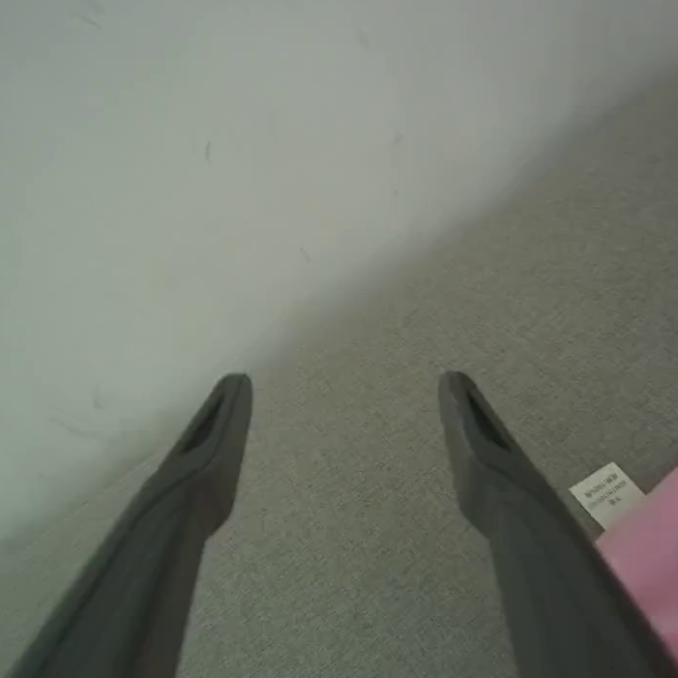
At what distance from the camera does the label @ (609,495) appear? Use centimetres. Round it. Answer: The label @ (609,495) sits about 23 cm away.
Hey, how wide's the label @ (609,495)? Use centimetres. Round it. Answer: I'd estimate 3 cm.
